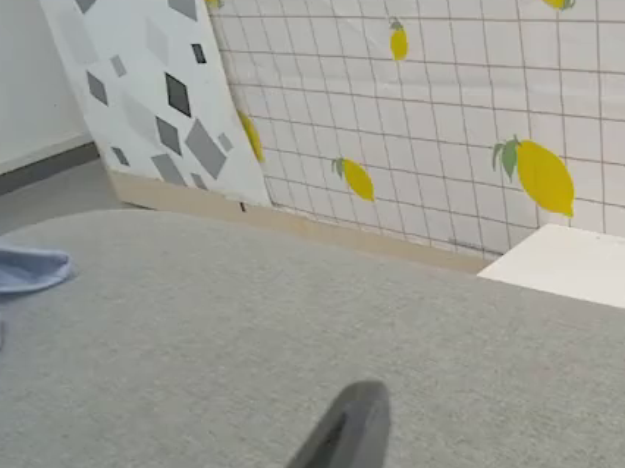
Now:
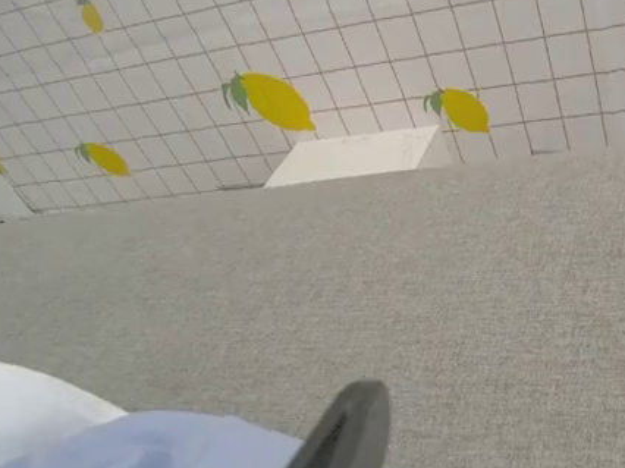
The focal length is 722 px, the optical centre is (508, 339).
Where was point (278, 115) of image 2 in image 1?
[539, 190]
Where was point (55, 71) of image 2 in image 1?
[343, 82]
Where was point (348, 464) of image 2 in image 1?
on the gripper
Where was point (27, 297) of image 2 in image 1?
[243, 340]
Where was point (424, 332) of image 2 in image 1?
out of view
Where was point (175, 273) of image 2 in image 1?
[431, 387]
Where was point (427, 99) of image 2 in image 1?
out of view
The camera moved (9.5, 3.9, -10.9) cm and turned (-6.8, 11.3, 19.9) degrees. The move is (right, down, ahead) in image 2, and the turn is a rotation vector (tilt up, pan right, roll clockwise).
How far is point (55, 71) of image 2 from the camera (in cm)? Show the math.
In image 1: (343, 82)
Lens distortion: too large to triangulate
Estimated depth: about 100.8 cm
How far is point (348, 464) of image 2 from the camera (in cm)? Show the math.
In image 1: it moves with the camera, so can't triangulate
Estimated depth: about 9.2 cm
